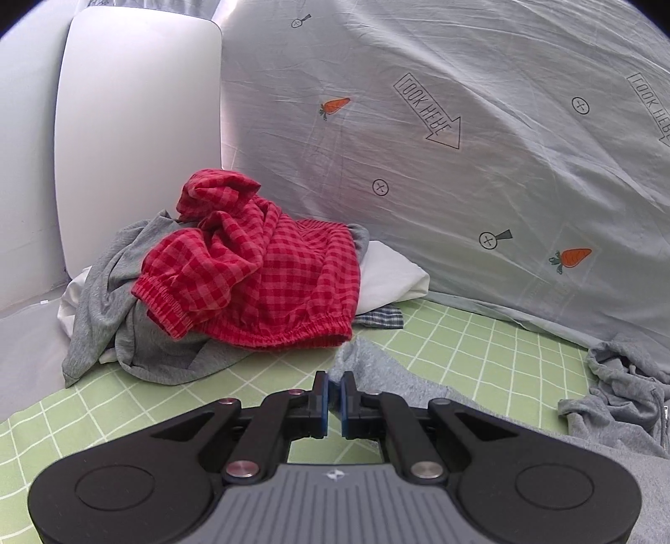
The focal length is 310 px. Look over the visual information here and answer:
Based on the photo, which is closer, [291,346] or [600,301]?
[291,346]

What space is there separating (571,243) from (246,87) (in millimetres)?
704

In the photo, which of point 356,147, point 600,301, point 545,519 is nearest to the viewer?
point 545,519

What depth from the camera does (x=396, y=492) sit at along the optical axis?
0.053m

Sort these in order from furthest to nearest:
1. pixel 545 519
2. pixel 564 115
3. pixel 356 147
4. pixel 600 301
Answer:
pixel 356 147 > pixel 600 301 > pixel 564 115 > pixel 545 519

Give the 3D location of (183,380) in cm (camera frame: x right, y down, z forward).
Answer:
(-14.1, 7.0, 26.1)

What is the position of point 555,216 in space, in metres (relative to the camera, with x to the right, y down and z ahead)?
(0.314, -0.126, 0.349)

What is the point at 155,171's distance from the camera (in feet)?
1.630

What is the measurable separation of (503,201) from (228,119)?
0.606 m

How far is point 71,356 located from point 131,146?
0.424 meters

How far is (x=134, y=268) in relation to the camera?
0.280m

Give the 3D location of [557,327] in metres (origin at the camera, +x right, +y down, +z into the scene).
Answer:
(0.337, 0.034, 0.385)

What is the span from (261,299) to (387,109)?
0.364m

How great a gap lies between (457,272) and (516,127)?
0.242 m

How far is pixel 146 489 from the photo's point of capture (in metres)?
0.047

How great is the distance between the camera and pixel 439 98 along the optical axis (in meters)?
0.366

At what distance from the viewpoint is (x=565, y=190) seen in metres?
0.324

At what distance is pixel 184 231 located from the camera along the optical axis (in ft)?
0.806

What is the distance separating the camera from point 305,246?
1.163 ft

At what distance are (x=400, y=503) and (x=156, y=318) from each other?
0.726ft

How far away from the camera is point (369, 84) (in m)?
0.423

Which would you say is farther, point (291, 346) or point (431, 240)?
point (431, 240)

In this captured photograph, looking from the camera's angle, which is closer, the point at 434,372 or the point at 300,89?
the point at 434,372
